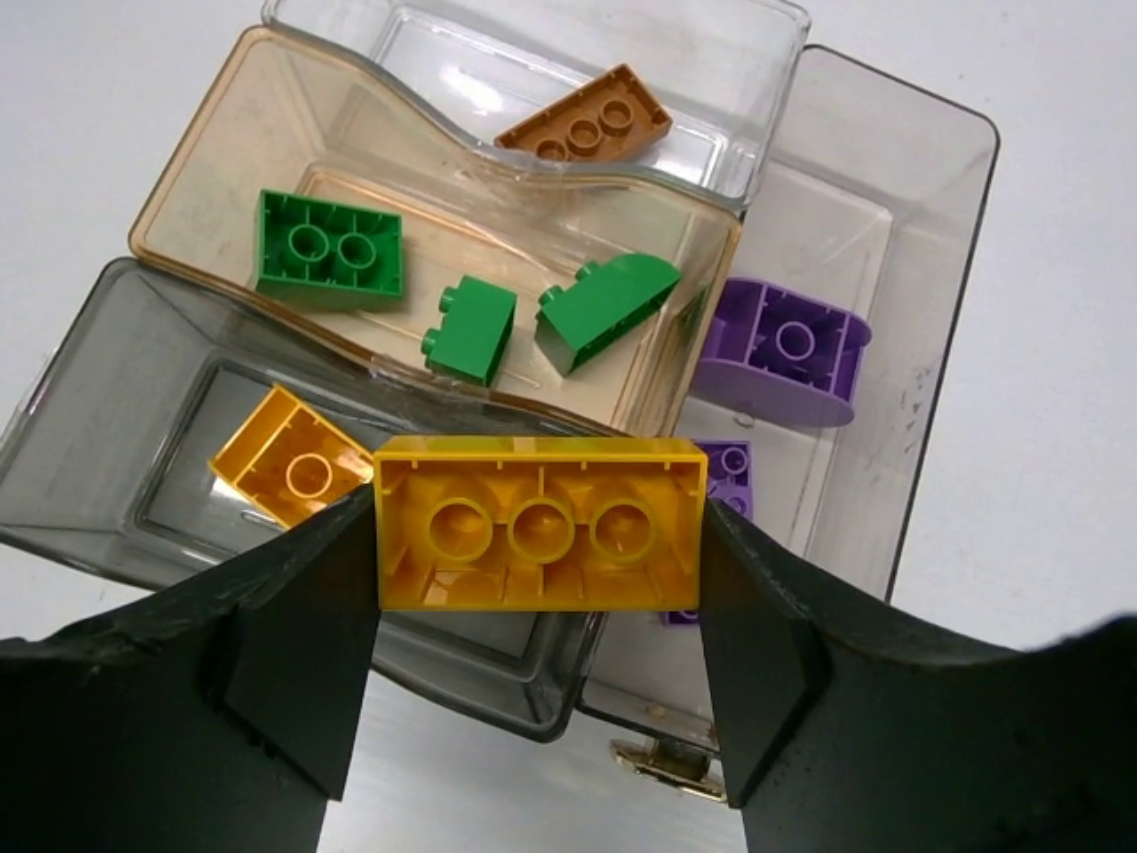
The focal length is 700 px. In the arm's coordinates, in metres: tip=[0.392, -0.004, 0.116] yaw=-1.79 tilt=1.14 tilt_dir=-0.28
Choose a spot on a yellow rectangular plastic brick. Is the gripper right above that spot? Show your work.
Yellow rectangular plastic brick: pixel (491, 523)
Where the gripper would land: (540, 510)
Offset right in the picture ≈ -0.010 m
Offset up in the picture ≈ -0.005 m
Picture right, in the arm's axes = (cos(yaw), sin(yaw)) = (cos(-1.79), sin(-1.79)) = (-0.217, -0.976)
Picture up, in the arm's axes = (-sin(yaw), cos(yaw)) = (0.976, -0.217)
Move = offset right · picture right + offset up · picture up = -0.010 · (-0.217, -0.976) + (-0.005) · (0.976, -0.217) = (-0.003, 0.011) m
Target = tip + move = (0.392, -0.004) + (-0.003, 0.011) = (0.389, 0.007) m
Distance to move = √((-0.003)² + 0.011²) = 0.011 m
Lined up (within 0.02 m)? 0.011 < 0.02, so yes
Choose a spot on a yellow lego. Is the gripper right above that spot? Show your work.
Yellow lego: pixel (290, 462)
Where the gripper would land: (540, 510)
Offset right in the picture ≈ -0.067 m
Offset up in the picture ≈ 0.020 m
Picture right, in the arm's axes = (cos(yaw), sin(yaw)) = (cos(-1.79), sin(-1.79)) = (-0.217, -0.976)
Picture up, in the arm's axes = (-sin(yaw), cos(yaw)) = (0.976, -0.217)
Move = offset right · picture right + offset up · picture up = -0.067 · (-0.217, -0.976) + 0.020 · (0.976, -0.217) = (0.034, 0.061) m
Target = tip + move = (0.392, -0.004) + (0.034, 0.061) = (0.426, 0.057) m
Distance to move = √(0.034² + 0.061²) = 0.070 m
Lined up (within 0.02 m)? 0.070 ≥ 0.02, so no
